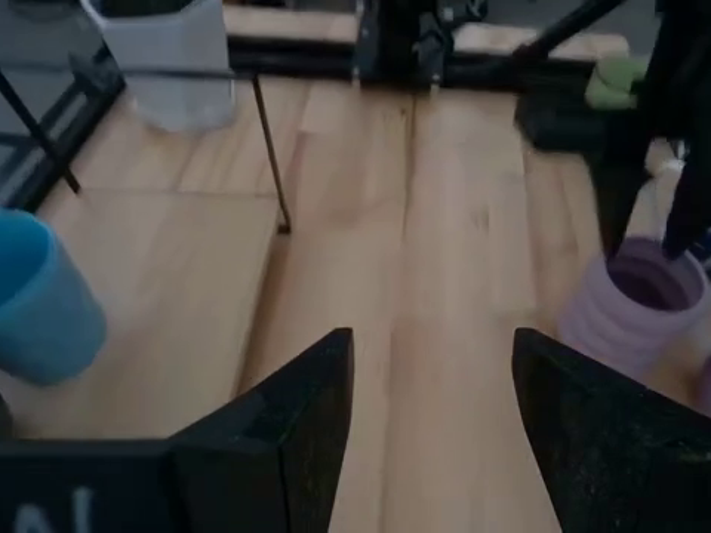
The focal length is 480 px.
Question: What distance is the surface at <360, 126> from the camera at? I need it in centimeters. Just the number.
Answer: 62.0

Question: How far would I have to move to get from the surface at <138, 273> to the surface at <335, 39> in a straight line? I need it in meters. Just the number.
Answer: 0.485

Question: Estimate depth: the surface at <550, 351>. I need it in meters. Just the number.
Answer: 0.089

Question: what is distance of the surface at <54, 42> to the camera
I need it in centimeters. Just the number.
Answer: 250.0

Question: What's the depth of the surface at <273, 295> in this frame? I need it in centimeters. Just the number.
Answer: 46.4

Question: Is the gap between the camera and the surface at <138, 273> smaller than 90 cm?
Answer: yep

